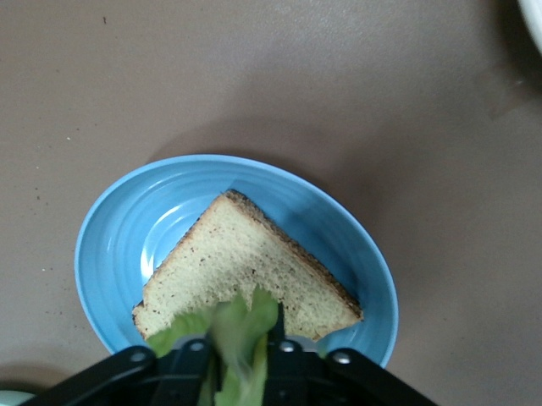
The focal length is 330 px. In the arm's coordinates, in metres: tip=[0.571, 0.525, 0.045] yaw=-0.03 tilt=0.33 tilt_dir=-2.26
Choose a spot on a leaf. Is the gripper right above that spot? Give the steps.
Leaf: pixel (240, 326)
Where the gripper would land: (263, 291)
Offset right in the picture ≈ 0.001 m
Offset up in the picture ≈ 0.017 m (as if seen from straight overhead; perspective puts the point's pixel below the landing spot)
Picture right, in the arm's axes = (cos(yaw), sin(yaw)) = (cos(-0.03), sin(-0.03)) = (1.000, -0.030)
Picture up, in the arm's axes = (-sin(yaw), cos(yaw)) = (0.030, 1.000)
Move = offset right × picture right + offset up × picture up = 0.001 × (1.000, -0.030) + 0.017 × (0.030, 1.000) = (0.002, 0.017) m
Goal = tip + move = (0.571, 0.525) + (0.002, 0.017) = (0.573, 0.542) m
Distance to move = √(0.002² + 0.017²) = 0.017 m
Lined up (within 0.02 m)? 0.017 < 0.02, so yes
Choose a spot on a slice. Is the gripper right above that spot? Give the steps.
Slice: pixel (246, 261)
Where the gripper would land: (263, 291)
Offset right in the picture ≈ -0.011 m
Offset up in the picture ≈ 0.017 m
Picture right, in the arm's axes = (cos(yaw), sin(yaw)) = (cos(-0.03), sin(-0.03)) = (1.000, -0.030)
Picture up, in the arm's axes = (-sin(yaw), cos(yaw)) = (0.030, 1.000)
Move = offset right × picture right + offset up × picture up = -0.011 × (1.000, -0.030) + 0.017 × (0.030, 1.000) = (-0.010, 0.017) m
Goal = tip + move = (0.571, 0.525) + (-0.010, 0.017) = (0.561, 0.542) m
Distance to move = √((-0.010)² + 0.017²) = 0.01972 m
Lined up (within 0.02 m)? 0.01972 < 0.02, so yes
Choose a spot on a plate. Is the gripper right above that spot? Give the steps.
Plate: pixel (110, 253)
Where the gripper would land: (263, 291)
Offset right in the picture ≈ -0.098 m
Offset up in the picture ≈ 0.014 m
Picture right, in the arm's axes = (cos(yaw), sin(yaw)) = (cos(-0.03), sin(-0.03)) = (1.000, -0.030)
Picture up, in the arm's axes = (-sin(yaw), cos(yaw)) = (0.030, 1.000)
Move = offset right × picture right + offset up × picture up = -0.098 × (1.000, -0.030) + 0.014 × (0.030, 1.000) = (-0.098, 0.017) m
Goal = tip + move = (0.571, 0.525) + (-0.098, 0.017) = (0.473, 0.542) m
Distance to move = √((-0.098)² + 0.017²) = 0.099 m
Lined up (within 0.02 m)? 0.099 ≥ 0.02, so no
